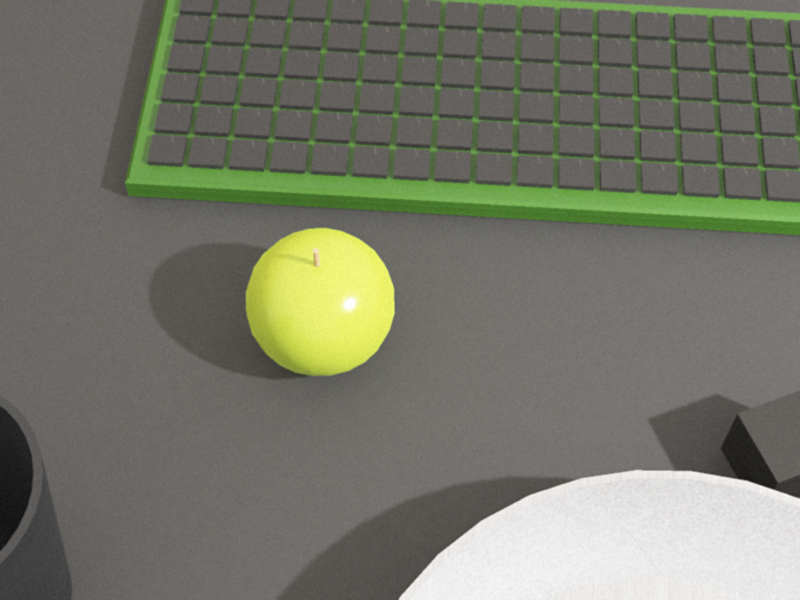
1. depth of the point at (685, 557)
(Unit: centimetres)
51.6 cm
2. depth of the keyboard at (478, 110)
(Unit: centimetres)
63.4 cm
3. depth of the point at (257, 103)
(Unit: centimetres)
63.1 cm
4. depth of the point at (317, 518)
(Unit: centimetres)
53.8 cm
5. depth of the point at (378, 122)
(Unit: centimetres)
62.6 cm
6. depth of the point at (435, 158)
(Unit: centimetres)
61.8 cm
